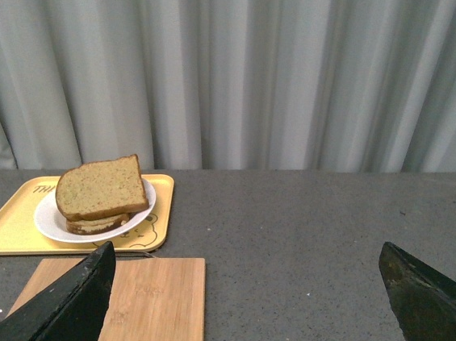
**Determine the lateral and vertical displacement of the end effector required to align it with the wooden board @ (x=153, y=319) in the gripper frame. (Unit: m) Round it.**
Left: 0.08 m / down: 0.26 m

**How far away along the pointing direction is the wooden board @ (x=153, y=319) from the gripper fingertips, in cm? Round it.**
17 cm

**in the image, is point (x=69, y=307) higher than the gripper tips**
No

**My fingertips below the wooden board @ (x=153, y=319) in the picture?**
No

